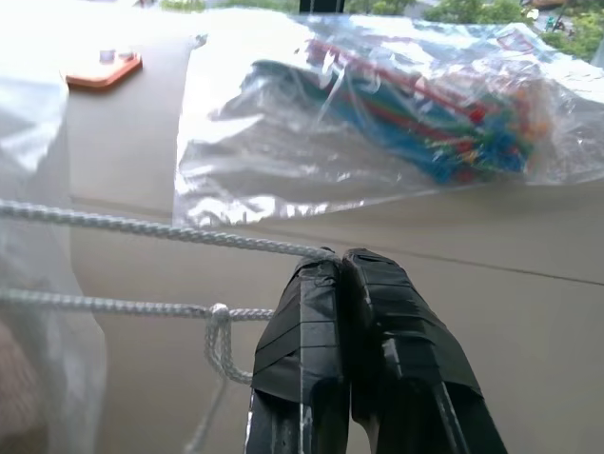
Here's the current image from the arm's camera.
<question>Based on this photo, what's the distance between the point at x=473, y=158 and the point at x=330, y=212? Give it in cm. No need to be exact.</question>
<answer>11</answer>
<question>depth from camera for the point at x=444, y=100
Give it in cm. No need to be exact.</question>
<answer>26</answer>
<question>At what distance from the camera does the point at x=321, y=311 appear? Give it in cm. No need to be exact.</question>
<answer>7</answer>
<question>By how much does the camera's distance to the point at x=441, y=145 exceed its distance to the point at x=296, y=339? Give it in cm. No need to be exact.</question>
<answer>20</answer>
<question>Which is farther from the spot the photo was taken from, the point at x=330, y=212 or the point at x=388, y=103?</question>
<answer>point at x=388, y=103</answer>
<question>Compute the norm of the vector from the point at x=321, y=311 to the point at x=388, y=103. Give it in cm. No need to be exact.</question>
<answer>23</answer>
